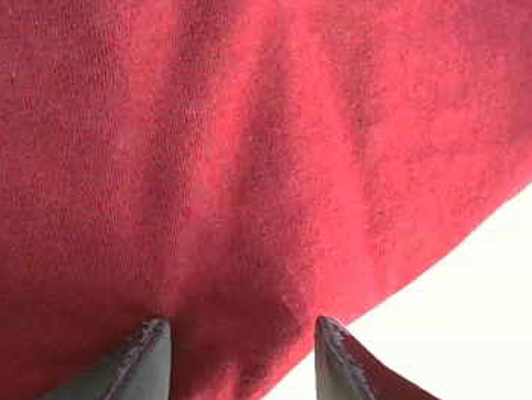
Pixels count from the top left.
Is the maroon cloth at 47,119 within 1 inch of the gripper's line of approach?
No

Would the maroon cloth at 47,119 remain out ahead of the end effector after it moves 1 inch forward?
No

